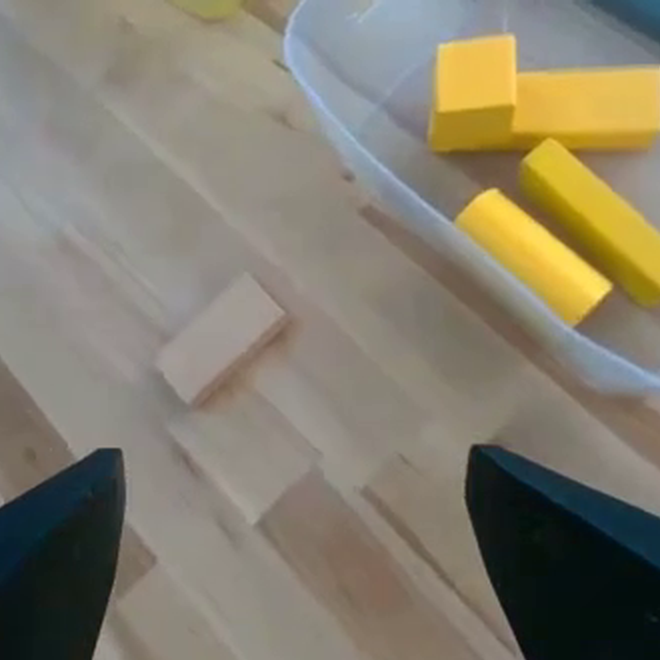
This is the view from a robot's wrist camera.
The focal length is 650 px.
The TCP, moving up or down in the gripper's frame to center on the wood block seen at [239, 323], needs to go 0.032 m down.
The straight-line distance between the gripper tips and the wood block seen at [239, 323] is 0.192 m.
